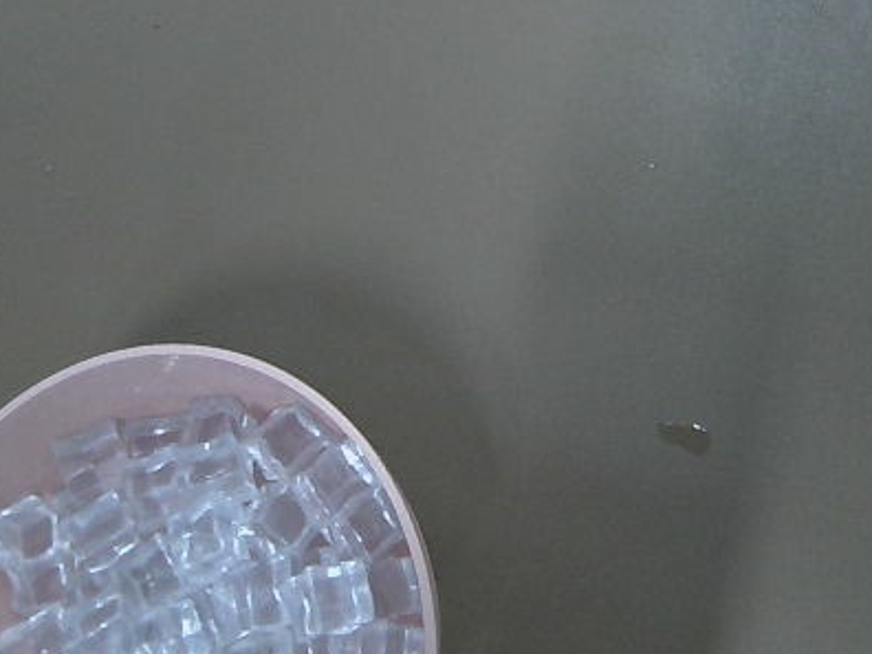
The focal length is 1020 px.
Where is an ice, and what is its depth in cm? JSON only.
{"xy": [23, 529], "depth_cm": 38.8}
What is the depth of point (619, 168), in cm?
44.8
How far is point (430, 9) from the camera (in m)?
0.489
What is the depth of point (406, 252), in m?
0.455
